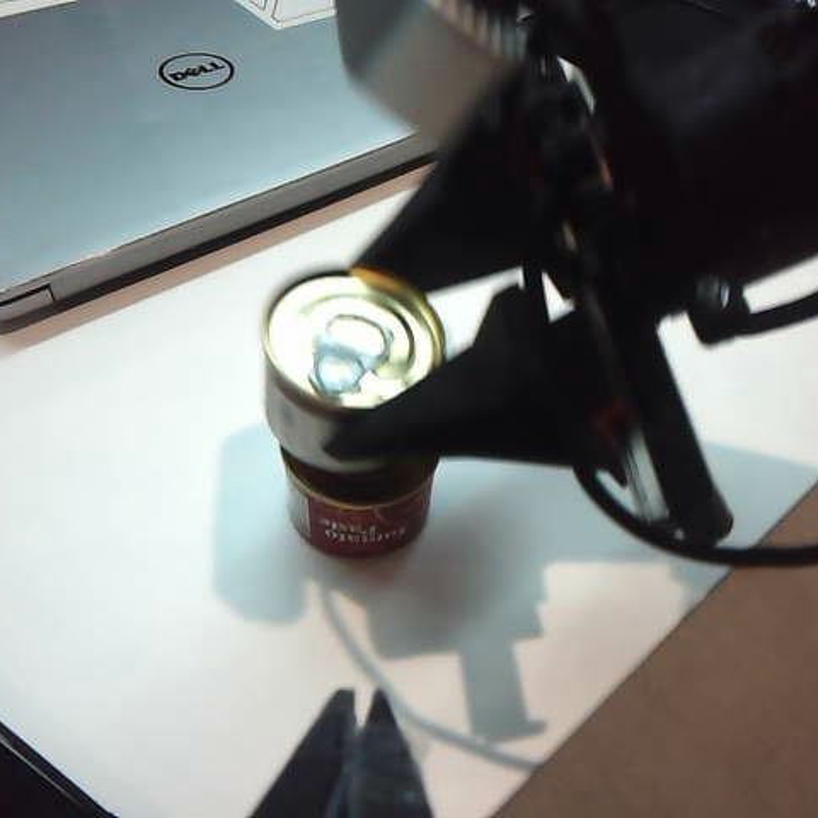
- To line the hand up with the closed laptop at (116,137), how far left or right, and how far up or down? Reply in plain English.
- In the plane at right angles to the fingers, the tool must move to align with the closed laptop at (116,137) by 147mm to the left and 13mm up.
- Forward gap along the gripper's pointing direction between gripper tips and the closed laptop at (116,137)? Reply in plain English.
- For the fingertips to be even with the closed laptop at (116,137), the arm must advance 324mm.
